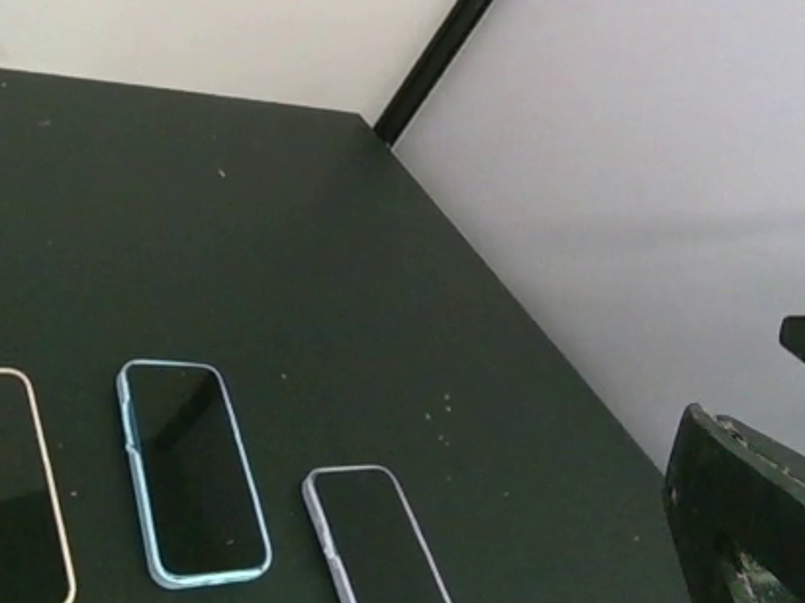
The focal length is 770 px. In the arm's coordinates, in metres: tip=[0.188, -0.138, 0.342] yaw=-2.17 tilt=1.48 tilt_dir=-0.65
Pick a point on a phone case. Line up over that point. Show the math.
Phone case: pixel (163, 576)
Where the gripper would land: below the picture
Error right in the picture: about 0.084 m
Error up in the picture: about 0.182 m
Picture right, in the arm's axes = (cos(yaw), sin(yaw)) = (cos(-2.17), sin(-2.17)) = (-0.564, -0.826)
Picture up, in the arm's axes = (-sin(yaw), cos(yaw)) = (0.826, -0.564)
Move = error right * picture right + error up * picture up = 0.084 * (-0.564, -0.826) + 0.182 * (0.826, -0.564) = (0.103, -0.172) m
Goal = tip + move = (0.188, -0.138) + (0.103, -0.172) = (0.291, -0.310) m
Distance to move = sqrt(0.103^2 + (-0.172)^2) = 0.200 m
Lined up before moving (within 0.02 m)? 0.200 >= 0.02, so no
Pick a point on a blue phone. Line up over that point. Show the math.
Blue phone: pixel (202, 525)
Where the gripper would land: below the picture
Error right in the picture: about 0.103 m
Error up in the picture: about 0.223 m
Picture right, in the arm's axes = (cos(yaw), sin(yaw)) = (cos(-2.17), sin(-2.17)) = (-0.564, -0.826)
Picture up, in the arm's axes = (-sin(yaw), cos(yaw)) = (0.826, -0.564)
Move = error right * picture right + error up * picture up = 0.103 * (-0.564, -0.826) + 0.223 * (0.826, -0.564) = (0.126, -0.211) m
Goal = tip + move = (0.188, -0.138) + (0.126, -0.211) = (0.314, -0.349) m
Distance to move = sqrt(0.126^2 + (-0.211)^2) = 0.246 m
Lined up before moving (within 0.02 m)? 0.246 >= 0.02, so no
